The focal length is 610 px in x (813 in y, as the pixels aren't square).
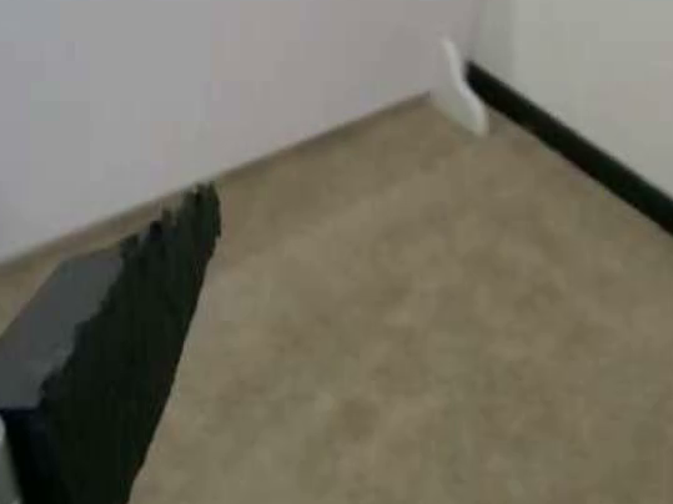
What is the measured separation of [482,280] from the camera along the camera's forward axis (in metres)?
0.899

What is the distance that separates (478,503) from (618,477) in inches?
7.22

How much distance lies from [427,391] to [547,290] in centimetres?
26.7

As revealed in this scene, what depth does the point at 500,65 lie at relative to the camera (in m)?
1.240

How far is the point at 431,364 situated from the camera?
781 millimetres

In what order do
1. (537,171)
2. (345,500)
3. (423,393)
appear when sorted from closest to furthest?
1. (345,500)
2. (423,393)
3. (537,171)

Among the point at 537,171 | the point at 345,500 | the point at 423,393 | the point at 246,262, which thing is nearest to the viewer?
the point at 345,500

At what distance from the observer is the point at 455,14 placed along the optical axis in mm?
1197

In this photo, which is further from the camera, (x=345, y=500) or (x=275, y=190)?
(x=275, y=190)

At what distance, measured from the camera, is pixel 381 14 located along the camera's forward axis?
105.9 centimetres

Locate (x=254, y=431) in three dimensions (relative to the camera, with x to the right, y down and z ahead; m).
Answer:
(-0.087, 0.147, 0.697)

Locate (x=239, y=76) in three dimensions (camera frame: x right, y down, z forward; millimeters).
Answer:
(-138, -195, 910)

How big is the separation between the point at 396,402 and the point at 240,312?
0.723 ft

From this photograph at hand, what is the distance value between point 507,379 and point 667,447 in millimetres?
211

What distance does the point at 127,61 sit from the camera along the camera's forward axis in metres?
0.791

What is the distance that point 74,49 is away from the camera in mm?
742

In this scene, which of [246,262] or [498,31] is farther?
[498,31]

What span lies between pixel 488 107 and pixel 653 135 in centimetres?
35.2

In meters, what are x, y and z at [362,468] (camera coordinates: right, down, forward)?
(0.032, 0.177, 0.678)

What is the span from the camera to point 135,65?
2.621 feet

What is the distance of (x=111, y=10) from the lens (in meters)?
0.752

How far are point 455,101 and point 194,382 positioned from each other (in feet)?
2.329

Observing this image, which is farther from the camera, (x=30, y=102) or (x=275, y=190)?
(x=275, y=190)
